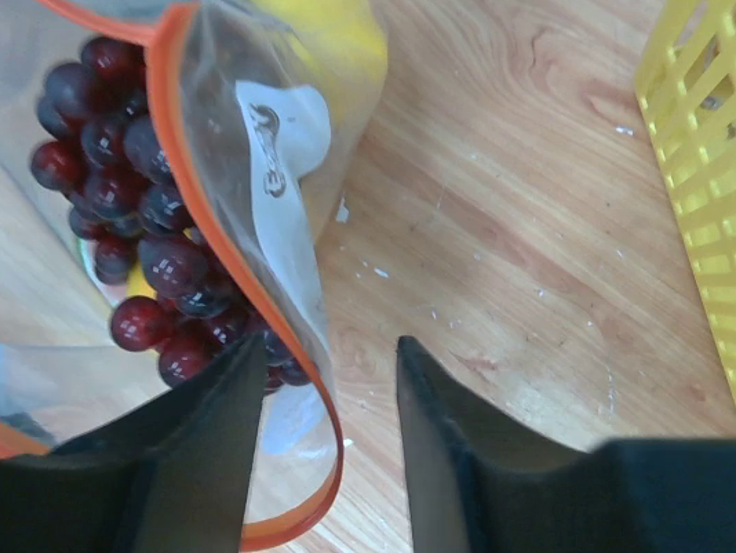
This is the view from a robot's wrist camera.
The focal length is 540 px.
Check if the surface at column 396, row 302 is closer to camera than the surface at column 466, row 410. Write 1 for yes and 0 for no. 0
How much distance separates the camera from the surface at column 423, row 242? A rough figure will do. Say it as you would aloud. Three hundred three millimetres.
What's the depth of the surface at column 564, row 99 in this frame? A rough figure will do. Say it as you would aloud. Two hundred ninety-five millimetres.
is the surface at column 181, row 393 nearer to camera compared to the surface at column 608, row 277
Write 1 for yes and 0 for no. 1
